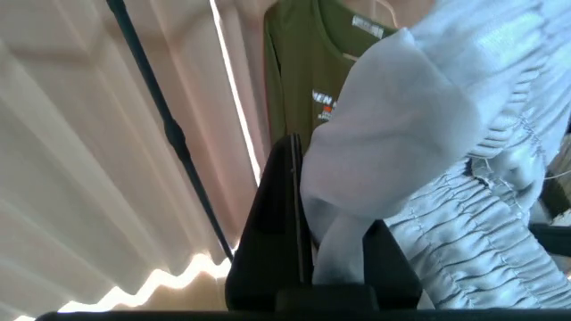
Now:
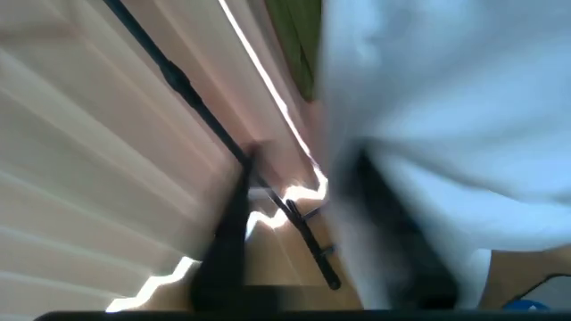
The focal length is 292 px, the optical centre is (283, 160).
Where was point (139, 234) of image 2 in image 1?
[79, 256]
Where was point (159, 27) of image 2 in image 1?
[172, 86]
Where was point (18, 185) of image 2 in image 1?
out of view
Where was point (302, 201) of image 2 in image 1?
hidden
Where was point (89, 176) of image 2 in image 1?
[54, 191]
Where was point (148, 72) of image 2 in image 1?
[148, 117]
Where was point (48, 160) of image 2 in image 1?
[21, 167]
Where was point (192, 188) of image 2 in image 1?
[149, 223]
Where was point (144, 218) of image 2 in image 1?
[92, 240]
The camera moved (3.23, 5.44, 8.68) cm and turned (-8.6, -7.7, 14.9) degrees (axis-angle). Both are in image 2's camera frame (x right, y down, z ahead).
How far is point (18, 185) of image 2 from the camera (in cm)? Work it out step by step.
In image 1: out of view, so can't triangulate
Depth by eye ~ 63.7 cm
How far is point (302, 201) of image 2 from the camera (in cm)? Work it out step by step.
In image 1: hidden, so can't triangulate
Depth by eye ~ 114.4 cm
